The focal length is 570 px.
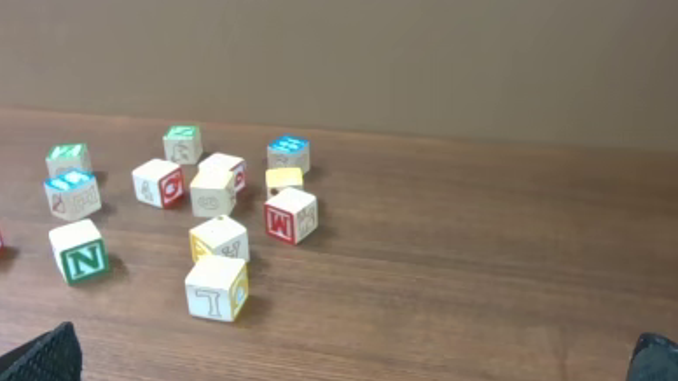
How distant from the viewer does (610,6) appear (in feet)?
1.76

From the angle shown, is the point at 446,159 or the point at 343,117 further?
the point at 343,117

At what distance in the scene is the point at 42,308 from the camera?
388mm

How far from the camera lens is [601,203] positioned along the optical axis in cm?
50.3

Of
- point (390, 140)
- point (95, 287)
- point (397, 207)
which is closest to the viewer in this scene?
point (95, 287)

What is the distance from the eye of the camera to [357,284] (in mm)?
409

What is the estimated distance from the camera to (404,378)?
33.4 centimetres

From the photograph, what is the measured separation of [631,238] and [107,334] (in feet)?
1.30

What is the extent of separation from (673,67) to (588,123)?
0.10 m

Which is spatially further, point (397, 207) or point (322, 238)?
point (397, 207)

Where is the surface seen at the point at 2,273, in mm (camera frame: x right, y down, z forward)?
(-244, 60, 421)

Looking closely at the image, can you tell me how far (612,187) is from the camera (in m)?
0.53

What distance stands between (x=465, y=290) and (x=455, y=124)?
0.27 m

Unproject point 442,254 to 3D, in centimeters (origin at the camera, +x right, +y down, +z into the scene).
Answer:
(8.0, 4.9, 43.8)

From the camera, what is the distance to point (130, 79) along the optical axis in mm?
676

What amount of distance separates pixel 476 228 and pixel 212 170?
230 millimetres

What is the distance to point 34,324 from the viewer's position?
1.229 ft

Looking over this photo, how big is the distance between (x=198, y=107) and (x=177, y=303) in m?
0.34

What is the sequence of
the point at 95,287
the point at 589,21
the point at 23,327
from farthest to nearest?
the point at 589,21, the point at 95,287, the point at 23,327

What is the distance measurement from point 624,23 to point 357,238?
1.139 ft

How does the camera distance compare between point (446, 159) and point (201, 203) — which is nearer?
point (201, 203)

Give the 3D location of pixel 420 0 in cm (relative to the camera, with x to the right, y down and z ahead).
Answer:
(8.4, -19.5, 56.8)

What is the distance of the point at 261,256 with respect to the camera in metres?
0.44
